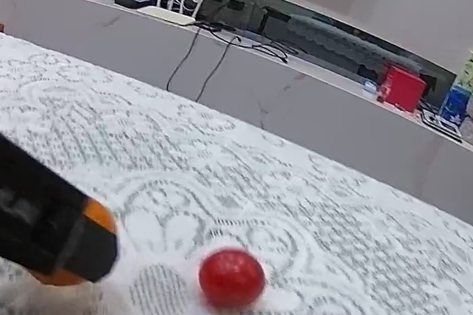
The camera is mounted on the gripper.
[request] will need to grip the red cherry tomato at (229, 277), how wide is it
(A) 1.5 cm
(B) 3.0 cm
[reply] (B)
